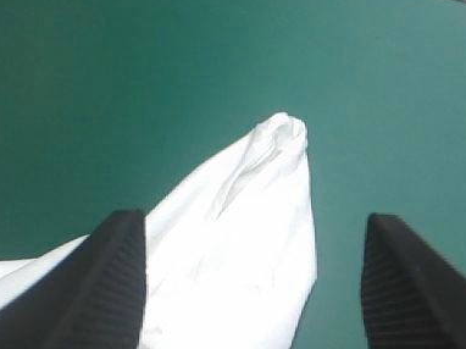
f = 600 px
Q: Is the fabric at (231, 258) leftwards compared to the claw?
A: Yes
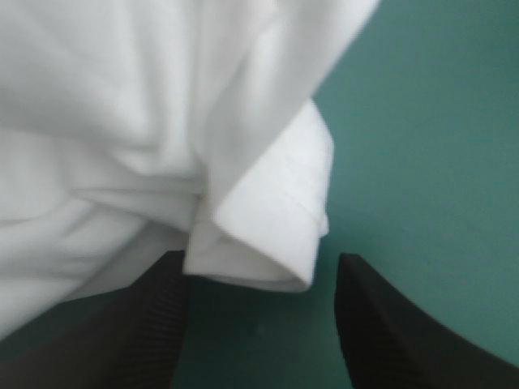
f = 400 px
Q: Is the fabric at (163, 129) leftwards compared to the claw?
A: Yes
